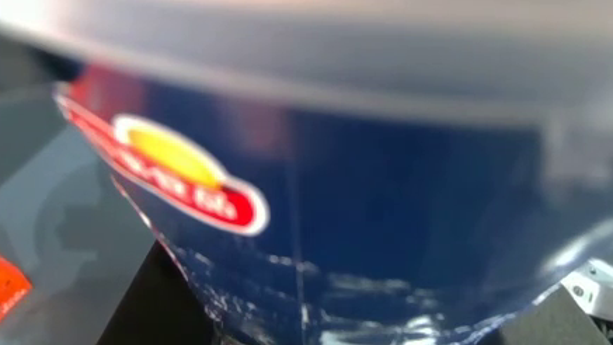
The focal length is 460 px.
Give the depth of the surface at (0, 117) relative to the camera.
28.2 cm.
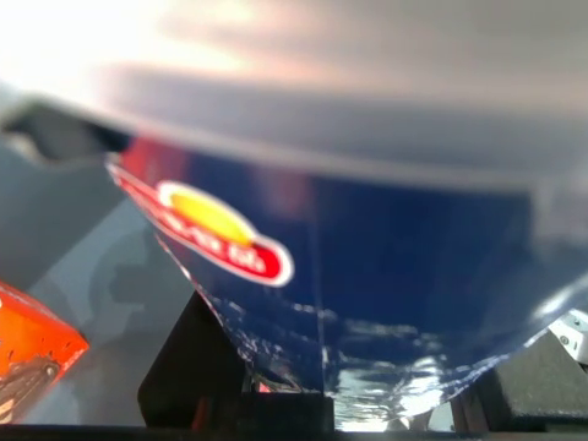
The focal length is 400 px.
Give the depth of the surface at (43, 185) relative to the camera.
29.9 cm.
